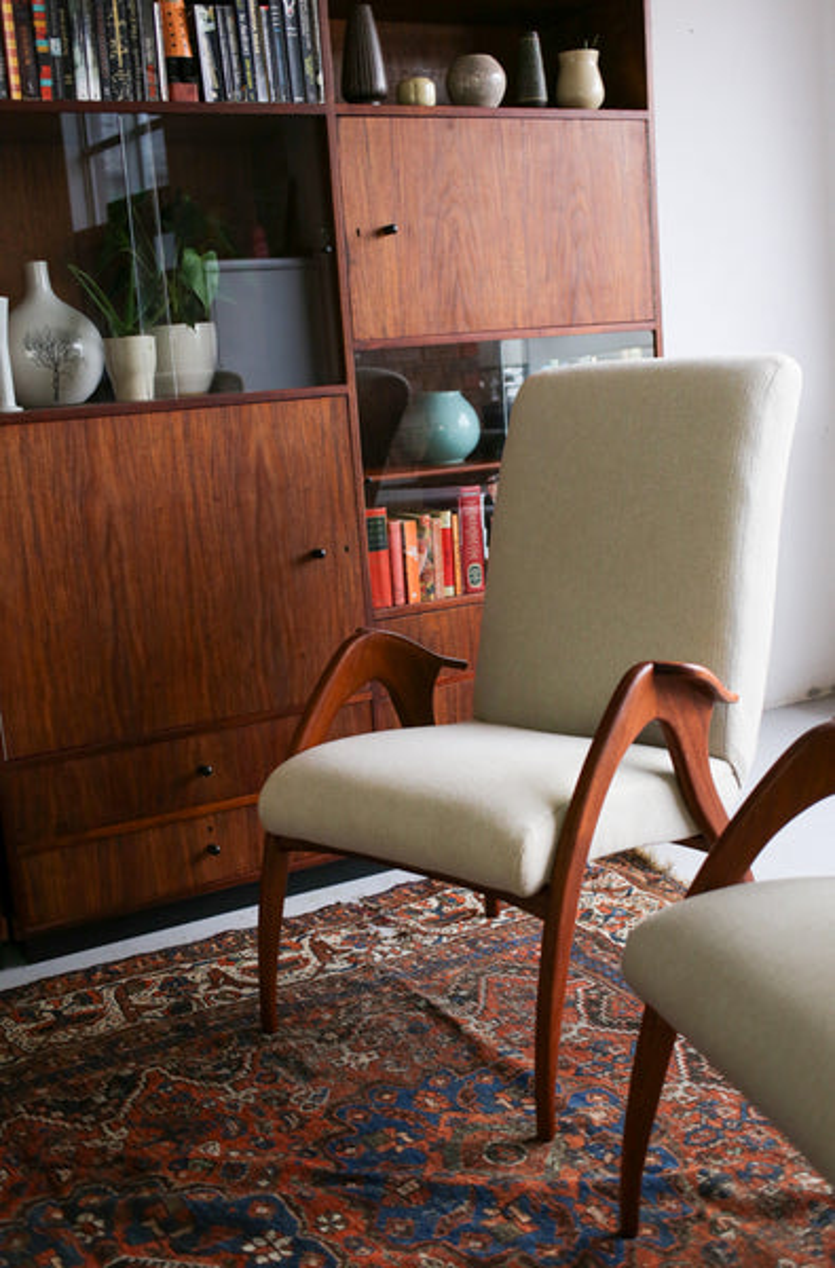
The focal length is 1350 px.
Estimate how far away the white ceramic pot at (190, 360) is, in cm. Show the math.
Edges: (185, 323), (185, 397)
Real size ≈ 13.4 cm
Size in the image = 397 - 323 = 74 px
Depth = focal length * real size / size in the image = 1350 * 13.4 / 74 = 244.5 cm
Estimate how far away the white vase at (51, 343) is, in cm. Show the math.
Edges: (43, 260), (43, 408)
Real size ≈ 26.2 cm
Size in the image = 408 - 260 = 148 px
Depth = focal length * real size / size in the image = 1350 * 26.2 / 148 = 239.0 cm
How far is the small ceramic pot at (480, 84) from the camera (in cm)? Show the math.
Edges: (446, 81), (507, 81)
Real size ≈ 12.2 cm
Size in the image = 507 - 446 = 61 px
Depth = focal length * real size / size in the image = 1350 * 12.2 / 61 = 270.0 cm
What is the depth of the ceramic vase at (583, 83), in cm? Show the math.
Edges: (581, 48), (581, 110)
Real size ≈ 12.7 cm
Size in the image = 110 - 48 = 62 px
Depth = focal length * real size / size in the image = 1350 * 12.7 / 62 = 276.5 cm
